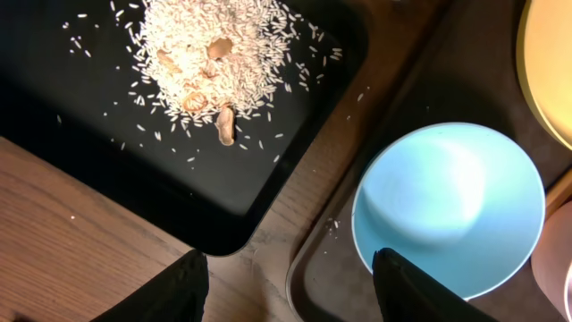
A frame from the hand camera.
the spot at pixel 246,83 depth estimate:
21.6 centimetres
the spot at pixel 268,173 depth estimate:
23.1 centimetres
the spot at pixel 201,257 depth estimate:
9.2 centimetres
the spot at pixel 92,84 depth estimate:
22.3 centimetres
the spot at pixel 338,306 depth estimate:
25.0 centimetres
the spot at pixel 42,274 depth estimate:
25.8 centimetres
